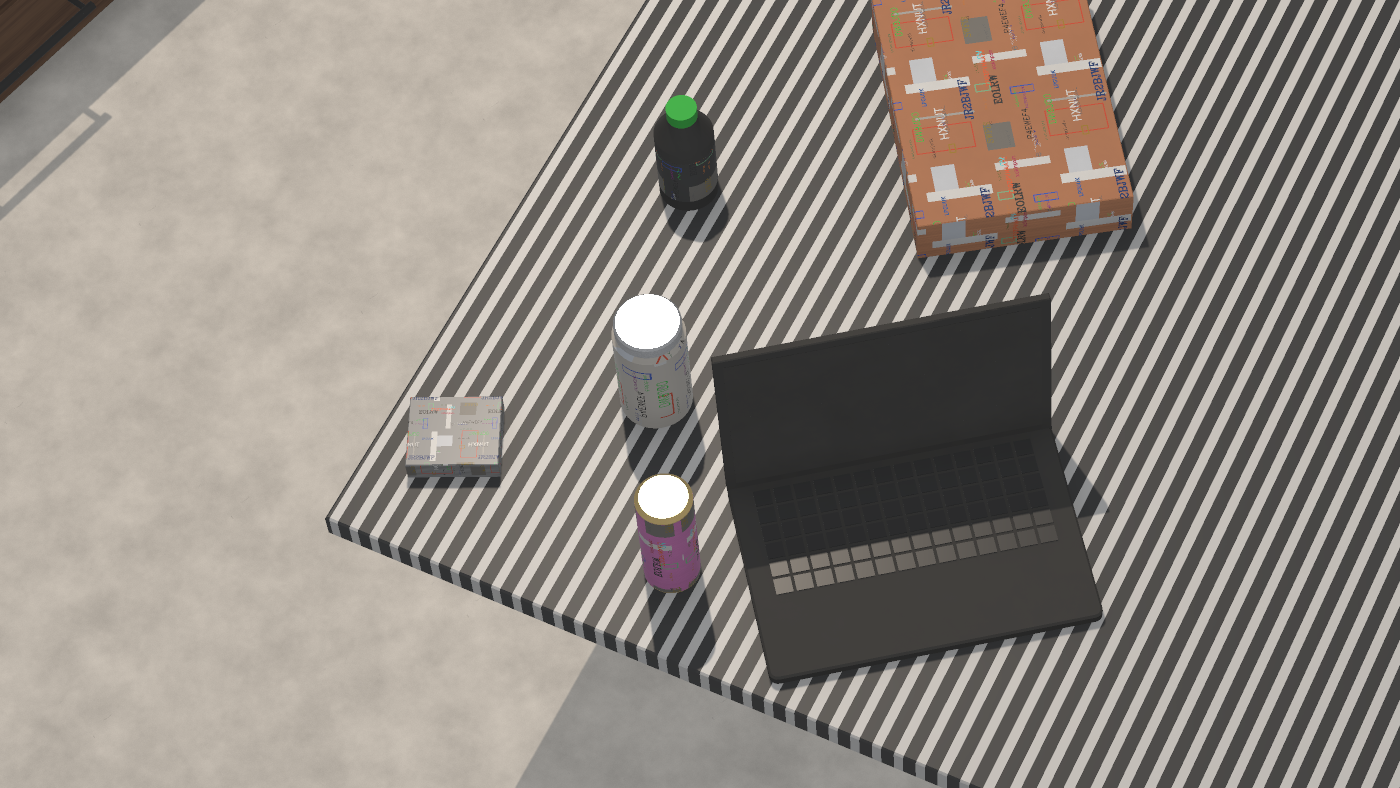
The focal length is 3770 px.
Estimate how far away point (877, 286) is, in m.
3.625
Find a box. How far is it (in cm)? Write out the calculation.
Pixel: (455, 437)
Opposite edges: (407, 436), (502, 436)
Apparent size = 502 - 407 = 95 px
Real size ~ 8.9 cm
Depth = focal length * real size / apparent size = 3770 * 8.9 / 95 = 353.2 cm
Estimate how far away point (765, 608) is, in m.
3.433
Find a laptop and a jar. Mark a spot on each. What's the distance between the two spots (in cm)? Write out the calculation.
Laptop: at (902, 489), depth ~ 349.0 cm
Jar: at (652, 361), depth ~ 345.2 cm
Difference across the image ~ 25.9 cm
Depth difference = 349.0 - 345.2 = 3.8 cm
Distance = sqrt(difference across the image**2 + depth difference**2) = sqrt(25.9**2 + 3.8**2) = 26.2 cm
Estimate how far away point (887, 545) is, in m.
3.459
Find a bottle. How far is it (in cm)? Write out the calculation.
Pixel: (685, 155)
Opposite edges: (656, 155), (715, 149)
Apparent size = sqrt((715 - 656)**2 + (155 - 149)**2) = 59 px
Real size ~ 5.7 cm
Depth = focal length * real size / apparent size = 3770 * 5.7 / 59 = 364.2 cm
